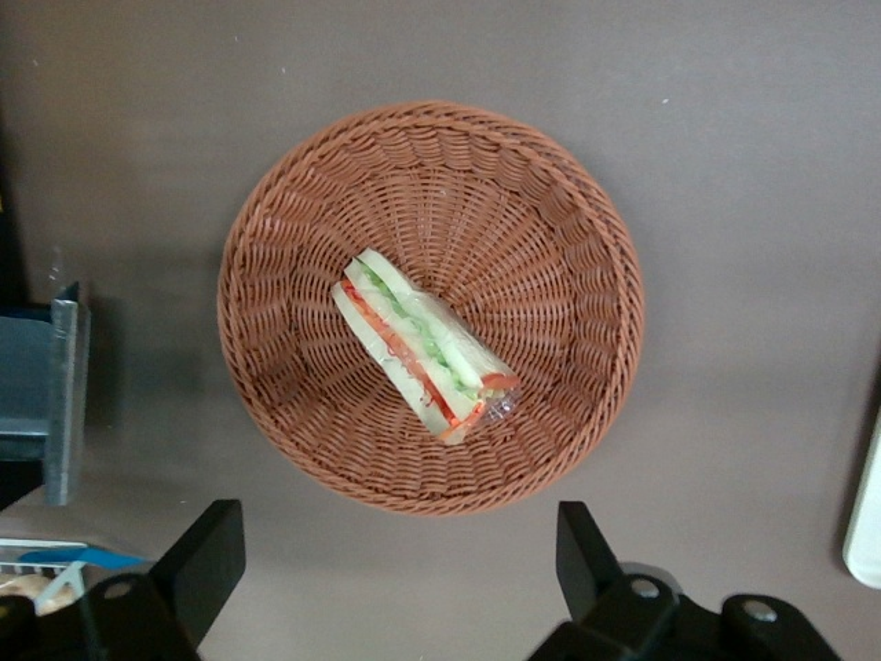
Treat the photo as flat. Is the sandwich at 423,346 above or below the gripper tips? above
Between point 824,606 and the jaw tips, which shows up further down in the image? point 824,606
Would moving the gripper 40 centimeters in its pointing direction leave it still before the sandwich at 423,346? no
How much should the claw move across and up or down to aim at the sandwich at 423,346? right: 0.0 centimeters, up: 2.0 centimeters
